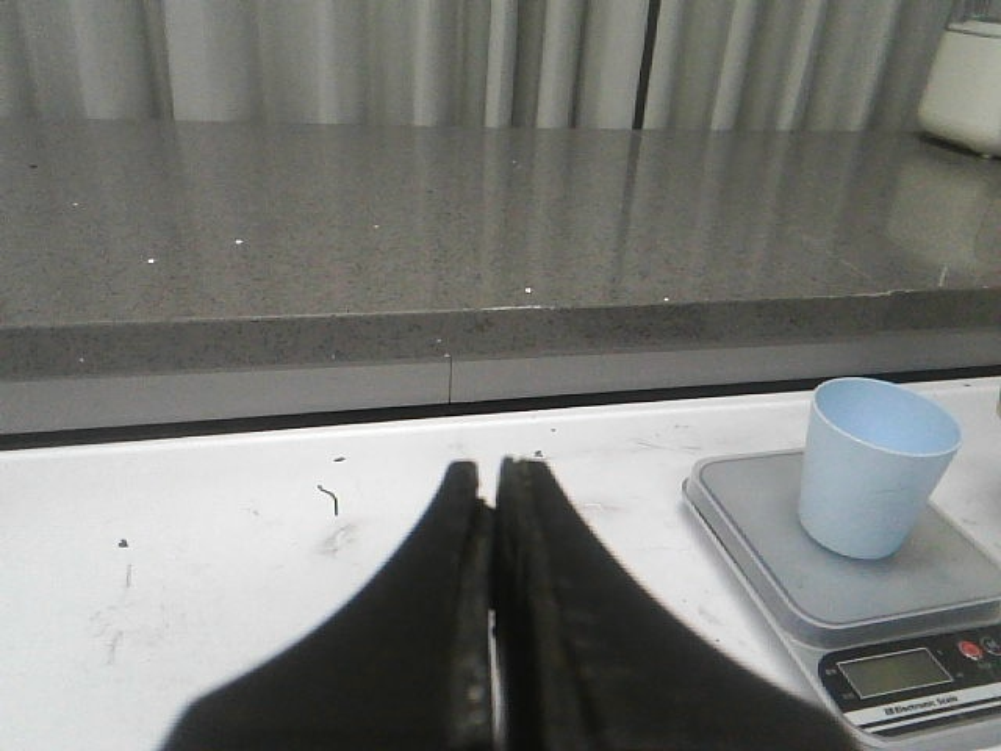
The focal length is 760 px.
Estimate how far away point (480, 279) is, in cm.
63.0
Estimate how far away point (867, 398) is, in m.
0.451
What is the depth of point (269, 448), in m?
0.569
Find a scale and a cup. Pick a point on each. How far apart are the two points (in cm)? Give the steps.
Scale: at (895, 637), depth ≈ 41.0 cm
Cup: at (856, 476), depth ≈ 41.0 cm
Difference across the image ≈ 8.8 cm
Depth difference = 41.0 - 41.0 = 0.0 cm
Distance = sqrt(difference across the image^2 + depth difference^2) = sqrt(8.8^2 + 0.0^2) = 8.8 cm
